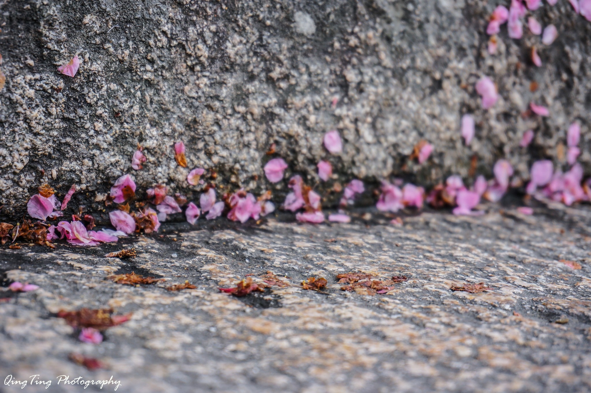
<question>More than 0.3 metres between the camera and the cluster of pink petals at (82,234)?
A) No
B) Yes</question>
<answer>B</answer>
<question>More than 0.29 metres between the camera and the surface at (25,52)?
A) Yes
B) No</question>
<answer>A</answer>
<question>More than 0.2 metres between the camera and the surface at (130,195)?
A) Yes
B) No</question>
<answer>A</answer>
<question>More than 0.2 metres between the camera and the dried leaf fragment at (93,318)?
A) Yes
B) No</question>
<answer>A</answer>
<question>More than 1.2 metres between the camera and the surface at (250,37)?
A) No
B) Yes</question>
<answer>A</answer>
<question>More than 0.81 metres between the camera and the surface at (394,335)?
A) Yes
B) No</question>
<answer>B</answer>
